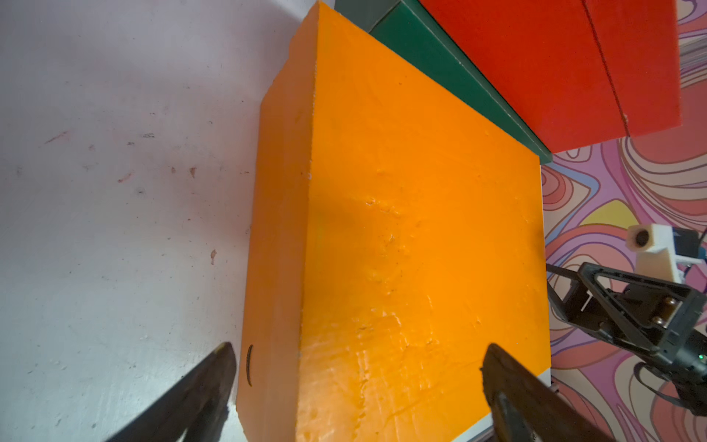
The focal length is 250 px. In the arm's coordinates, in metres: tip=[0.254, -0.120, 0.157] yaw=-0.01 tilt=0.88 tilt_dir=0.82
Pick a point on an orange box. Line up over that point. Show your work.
Orange box: at (396, 263)
Going straight down, the gripper lands at: (312, 336)
Error right in the image ≈ 0.058 m
Error up in the image ≈ 0.032 m
Image right, in the arm's axes = (cos(yaw), sin(yaw)) = (cos(-0.01), sin(-0.01)) = (1.000, -0.010)
Image up, in the arm's axes = (-sin(yaw), cos(yaw)) = (0.010, 1.000)
Move = error right · image right + error up · image up = 0.058 · (1.000, -0.010) + 0.032 · (0.010, 1.000) = (0.058, 0.031) m
New position = tip + move = (0.254, -0.120) + (0.058, 0.031) = (0.312, -0.089) m
Distance to move = √(0.058² + 0.031²) = 0.066 m
Lined up before the move (within 0.02 m)? 0.066 ≥ 0.02, so no
